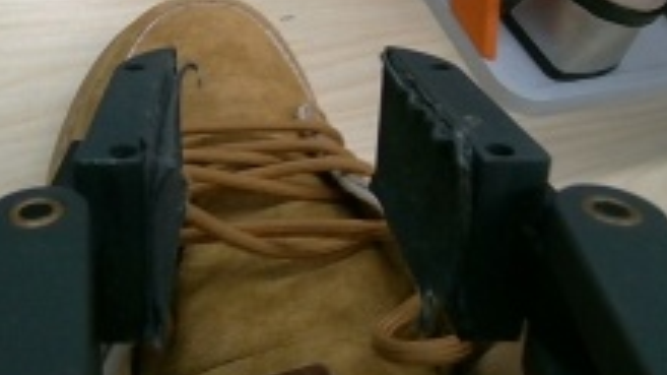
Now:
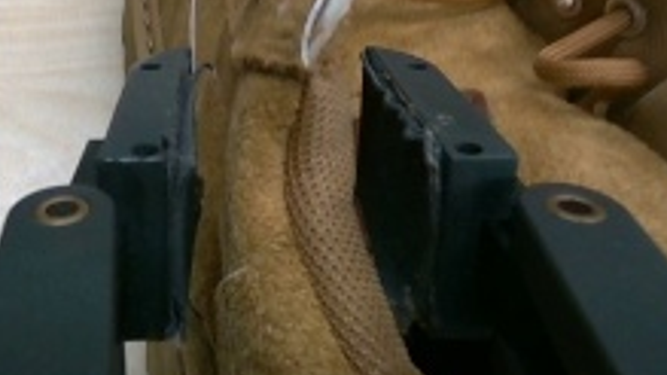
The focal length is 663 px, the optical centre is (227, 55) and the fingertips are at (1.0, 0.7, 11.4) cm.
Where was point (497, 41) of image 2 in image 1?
[356, 295]
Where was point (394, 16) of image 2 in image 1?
[262, 272]
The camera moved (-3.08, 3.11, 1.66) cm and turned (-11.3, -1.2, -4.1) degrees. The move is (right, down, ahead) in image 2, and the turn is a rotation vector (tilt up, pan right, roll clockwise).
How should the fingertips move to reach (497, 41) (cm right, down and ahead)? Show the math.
In image 1: (356, 295)
Lens distortion: small
Corrected for the turn = (356, 295) rotated by (11.3, 1.2, 4.1) degrees = (351, 165)
Disparity in x = 351 - 497 = -146 px
Pixels from centre = 351 - 227 = 124 px
Depth = (focal length · move right - pixels from centre · move ahead) / disparity = (663 · (-3.08) - 124 · 1.66) / (-146) = (-2042.04 - 205.84) / (-146) = -2247.88 / (-146) = 15.4 cm
Right of the camera = (x - centre x) · depth / focal length = (497 - 227) · 15.4 / 663 = 6.3 cm
Down from the camera = (y - centre y) · depth / focal length = (41 - 55) · 15.4 / 663 = -0.3 cm
Offset = (right, down, depth) - fingertips = (6.3, -0.3, 15.4) - (1.0, 0.7, 11.4) = (5.3, -1.0, 4.0) cm
Would the fingertips close on that exact spot? no
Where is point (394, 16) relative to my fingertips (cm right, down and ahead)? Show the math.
In image 1: (262, 272)
Lens distortion: small
Corrected for the turn = (262, 272) rotated by (11.3, 1.2, 4.1) degrees = (264, 137)
Disparity in x = 264 - 394 = -130 px
Pixels from centre = 264 - 227 = 37 px
Depth = (focal length · move right - pixels from centre · move ahead) / disparity = (663 · (-3.08) - 37 · 1.66) / (-130) = (-2042.04 - 61.42) / (-130) = -2103.46 / (-130) = 16.2 cm
Right of the camera = (x - centre x) · depth / focal length = (394 - 227) · 16.2 / 663 = 4.1 cm
Down from the camera = (y - centre y) · depth / focal length = (16 - 55) · 16.2 / 663 = -1.0 cm
Offset = (right, down, depth) - fingertips = (4.1, -1.0, 16.2) - (1.0, 0.7, 11.4) = (3.1, -1.7, 4.8) cm
Would the fingertips close on that exact spot? no
